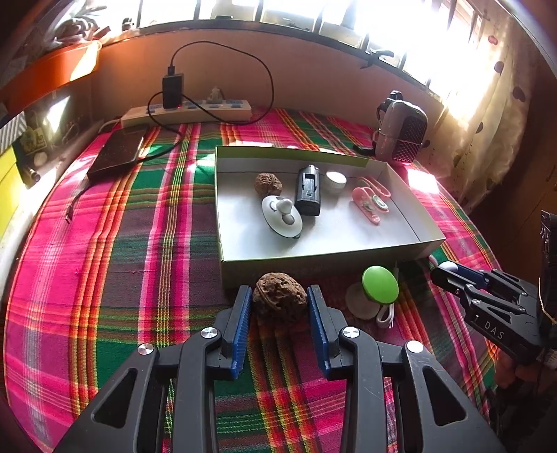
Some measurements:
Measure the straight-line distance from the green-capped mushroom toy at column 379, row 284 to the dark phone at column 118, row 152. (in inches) Best guess: 13.5 in.
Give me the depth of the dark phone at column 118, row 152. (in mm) It's 221 mm away.
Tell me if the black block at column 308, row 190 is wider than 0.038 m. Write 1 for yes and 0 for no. 0
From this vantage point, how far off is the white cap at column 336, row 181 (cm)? Approximately 23.7 cm.
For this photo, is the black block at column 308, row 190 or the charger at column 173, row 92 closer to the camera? It looks like the black block is nearer.
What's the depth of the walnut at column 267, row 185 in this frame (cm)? About 20.1 cm from the camera.
